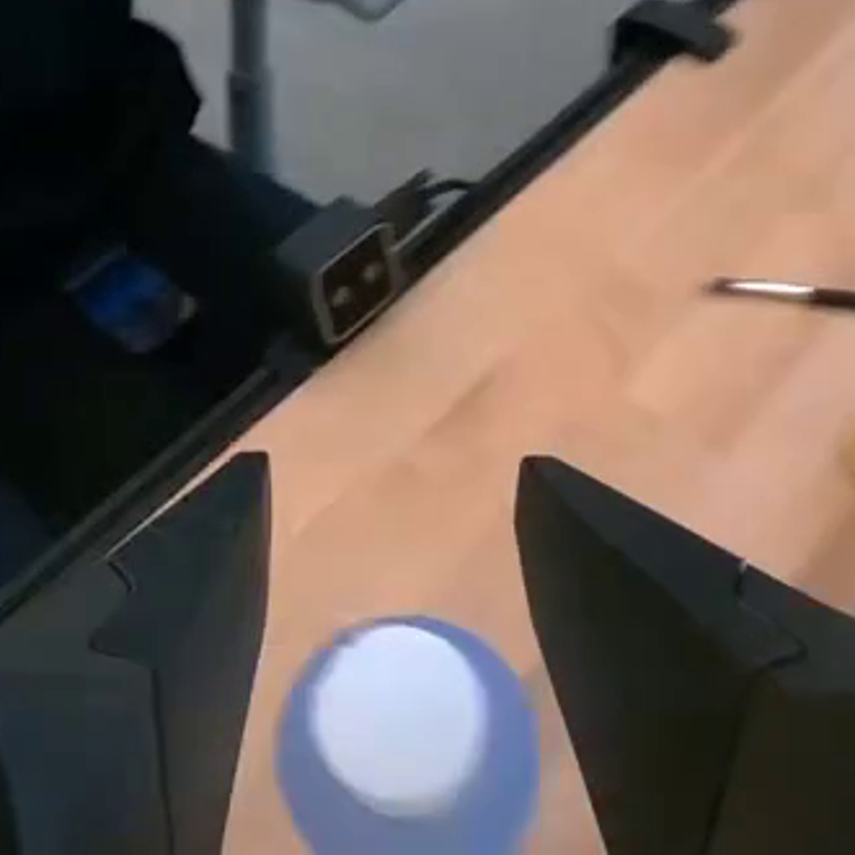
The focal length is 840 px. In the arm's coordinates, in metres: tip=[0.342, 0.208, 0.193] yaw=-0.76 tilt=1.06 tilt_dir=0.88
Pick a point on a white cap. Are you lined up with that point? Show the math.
White cap: at (399, 696)
Going straight down, the gripper lands at: (419, 646)
Error right in the picture ≈ -0.004 m
Error up in the picture ≈ -0.008 m
Picture right, in the arm's axes = (cos(yaw), sin(yaw)) = (cos(-0.76), sin(-0.76)) = (0.725, -0.689)
Picture up, in the arm's axes = (-sin(yaw), cos(yaw)) = (0.689, 0.725)
Move = error right · picture right + error up · picture up = -0.004 · (0.725, -0.689) + (-0.008) · (0.689, 0.725) = (-0.008, -0.003) m
New position = tip + move = (0.342, 0.208) + (-0.008, -0.003) = (0.334, 0.205) m
Length of the move = √((-0.008)² + (-0.003)²) = 0.009 m
Lined up (within 0.02 m)? 0.009 < 0.02, so yes
